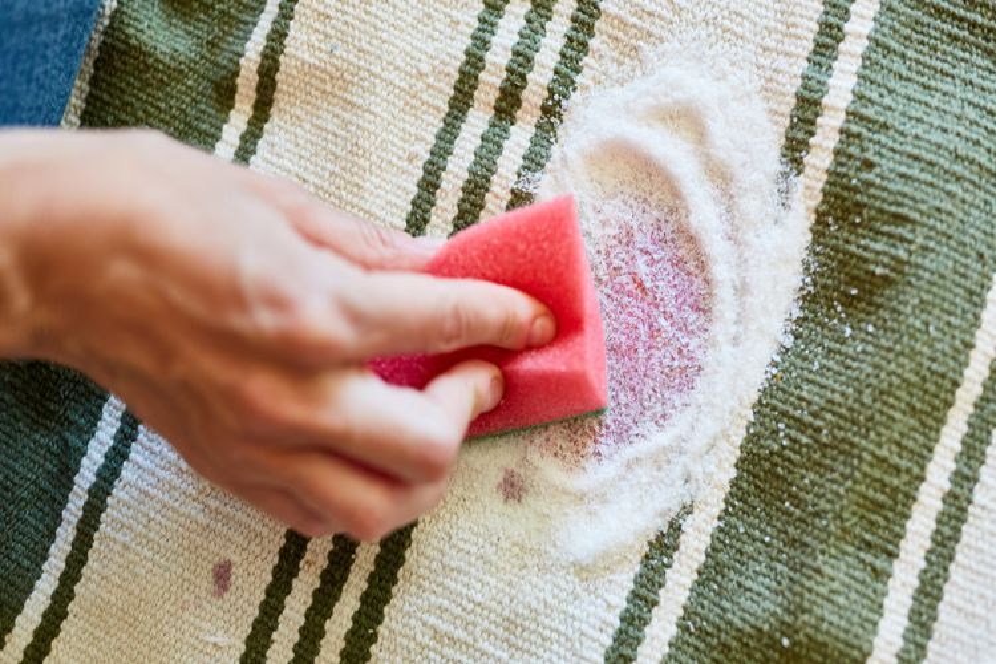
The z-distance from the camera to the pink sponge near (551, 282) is 46.7 cm.
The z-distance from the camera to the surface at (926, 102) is 48.5 cm.
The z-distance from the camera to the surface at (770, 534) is 47.4 cm.
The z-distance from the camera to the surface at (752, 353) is 48.3 cm.
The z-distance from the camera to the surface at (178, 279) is 39.2 cm.
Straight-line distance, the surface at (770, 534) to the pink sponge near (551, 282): 10.9 cm.
